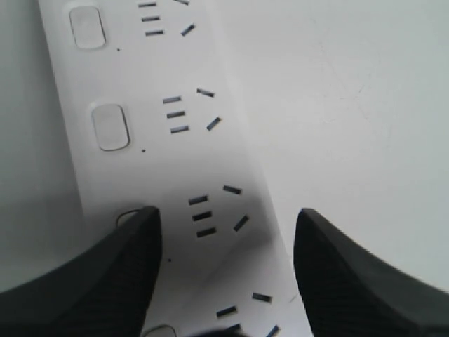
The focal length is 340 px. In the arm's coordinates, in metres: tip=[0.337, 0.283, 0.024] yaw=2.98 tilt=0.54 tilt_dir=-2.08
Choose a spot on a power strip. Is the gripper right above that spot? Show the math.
Power strip: pixel (158, 135)
Where the gripper would land: (221, 246)
Offset right in the image ~ -0.025 m
Offset up in the image ~ 0.043 m
Image right, in the arm's axes = (cos(yaw), sin(yaw)) = (cos(2.98), sin(2.98)) = (-0.987, 0.161)
Image up, in the arm's axes = (-sin(yaw), cos(yaw)) = (-0.161, -0.987)
Move = offset right * image right + offset up * image up = -0.025 * (-0.987, 0.161) + 0.043 * (-0.161, -0.987) = (0.018, -0.046) m
Goal = tip + move = (0.337, 0.283) + (0.018, -0.046) = (0.355, 0.237) m
Distance to move = sqrt(0.018**2 + (-0.046)**2) = 0.049 m
Lined up (within 0.02 m)? 0.049 >= 0.02, so no
